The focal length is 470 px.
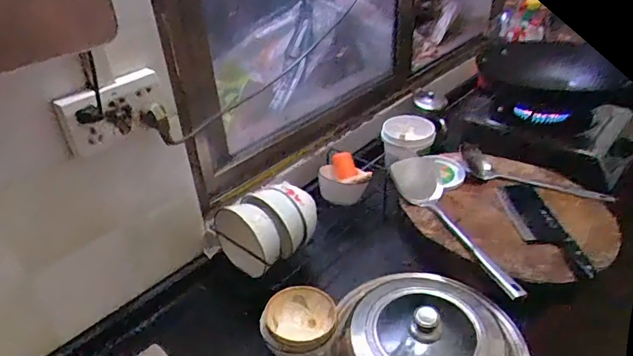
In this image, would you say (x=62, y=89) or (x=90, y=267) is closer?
(x=62, y=89)

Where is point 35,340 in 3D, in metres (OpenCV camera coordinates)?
(-0.438, 0.252, 0.738)

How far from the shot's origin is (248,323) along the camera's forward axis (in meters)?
0.840

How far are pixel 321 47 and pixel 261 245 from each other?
0.721 m

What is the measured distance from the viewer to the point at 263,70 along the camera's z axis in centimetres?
137.2

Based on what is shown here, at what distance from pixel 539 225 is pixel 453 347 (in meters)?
0.291

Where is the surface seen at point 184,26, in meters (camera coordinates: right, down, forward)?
(-0.225, -0.259, 0.810)

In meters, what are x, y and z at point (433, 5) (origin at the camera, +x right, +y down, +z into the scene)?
(0.379, -0.559, 1.541)

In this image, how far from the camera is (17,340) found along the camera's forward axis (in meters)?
0.720

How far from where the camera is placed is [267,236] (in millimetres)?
794

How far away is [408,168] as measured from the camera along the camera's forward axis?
1024mm

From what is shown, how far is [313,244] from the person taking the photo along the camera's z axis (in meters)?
0.952

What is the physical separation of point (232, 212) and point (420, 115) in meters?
0.571

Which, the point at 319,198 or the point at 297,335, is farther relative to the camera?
the point at 319,198

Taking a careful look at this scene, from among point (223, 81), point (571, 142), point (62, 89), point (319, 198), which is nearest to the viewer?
point (62, 89)

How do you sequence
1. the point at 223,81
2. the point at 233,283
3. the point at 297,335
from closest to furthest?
1. the point at 297,335
2. the point at 233,283
3. the point at 223,81

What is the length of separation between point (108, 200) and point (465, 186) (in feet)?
2.288

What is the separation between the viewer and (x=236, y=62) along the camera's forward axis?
137.2 centimetres

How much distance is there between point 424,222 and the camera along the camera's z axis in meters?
0.915

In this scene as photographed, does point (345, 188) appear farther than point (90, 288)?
Yes

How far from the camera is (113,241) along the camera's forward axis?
2.708 ft

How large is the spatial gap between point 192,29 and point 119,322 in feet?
1.707

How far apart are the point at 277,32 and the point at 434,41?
0.687 metres
